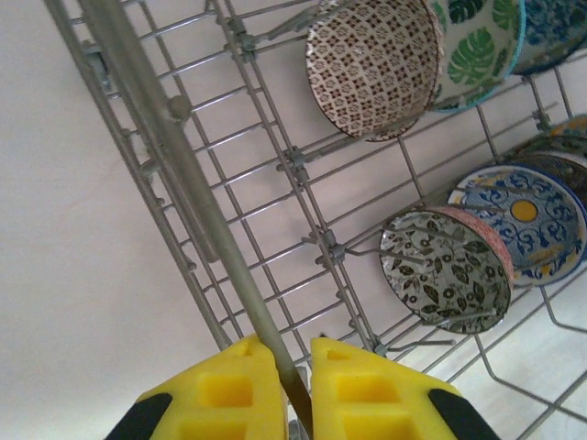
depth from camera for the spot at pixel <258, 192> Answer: 12.7 inches
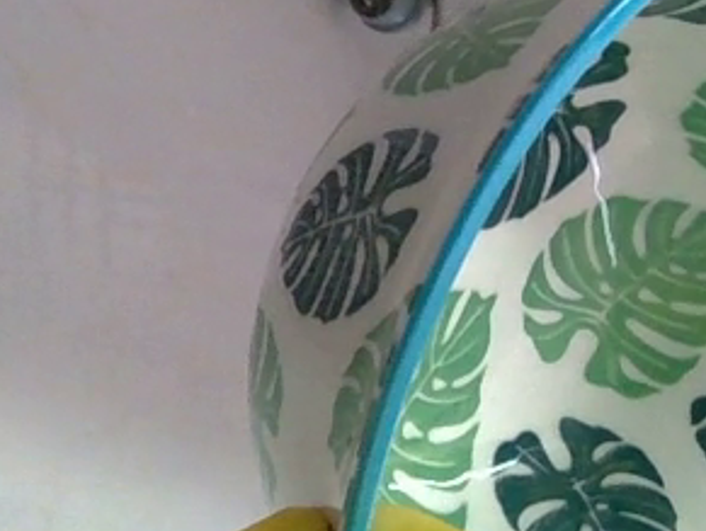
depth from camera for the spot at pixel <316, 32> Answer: 15.2 inches
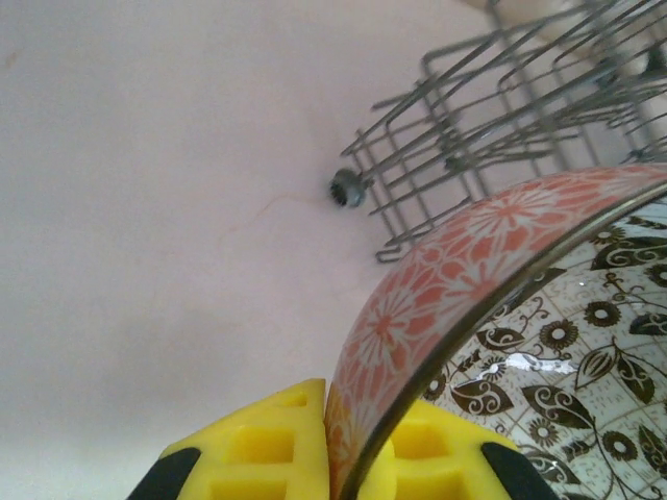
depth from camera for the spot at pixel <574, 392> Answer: 5.3 inches
